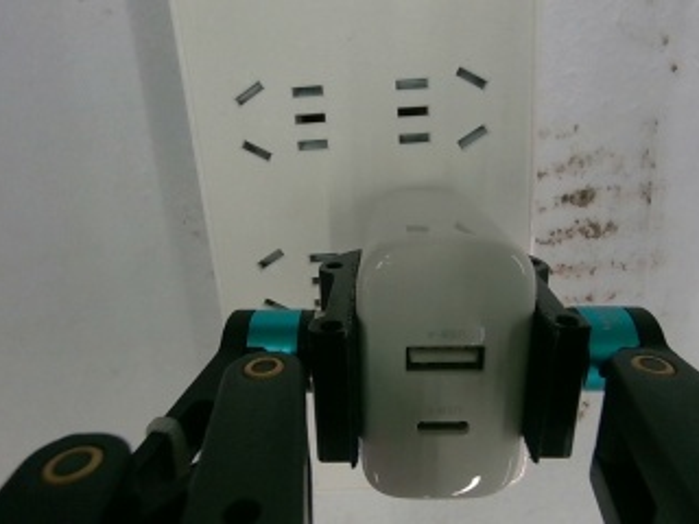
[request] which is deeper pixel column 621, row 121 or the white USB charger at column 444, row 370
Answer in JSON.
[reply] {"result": "pixel column 621, row 121"}
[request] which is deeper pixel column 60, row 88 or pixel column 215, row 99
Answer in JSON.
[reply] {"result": "pixel column 60, row 88"}
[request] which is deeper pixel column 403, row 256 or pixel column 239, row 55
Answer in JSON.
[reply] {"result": "pixel column 239, row 55"}
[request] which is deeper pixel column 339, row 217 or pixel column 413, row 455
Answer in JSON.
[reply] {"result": "pixel column 339, row 217"}
